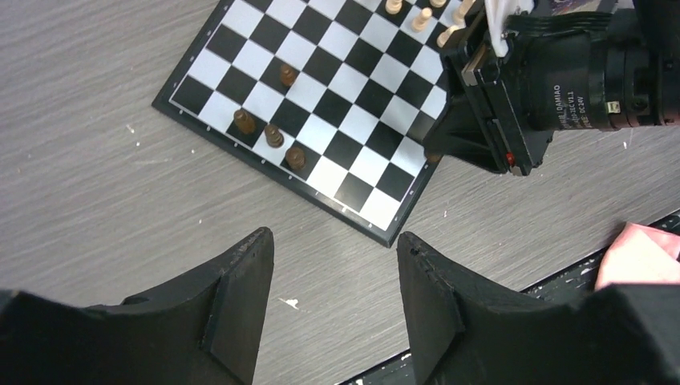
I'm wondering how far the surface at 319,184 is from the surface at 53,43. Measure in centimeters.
30.7 centimeters
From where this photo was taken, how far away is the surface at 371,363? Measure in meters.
0.367 meters
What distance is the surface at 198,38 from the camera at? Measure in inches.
13.7 inches
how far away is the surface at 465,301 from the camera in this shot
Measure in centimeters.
7.1 centimeters
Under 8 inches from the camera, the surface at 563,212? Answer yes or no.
No
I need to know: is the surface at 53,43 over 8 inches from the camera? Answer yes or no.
Yes
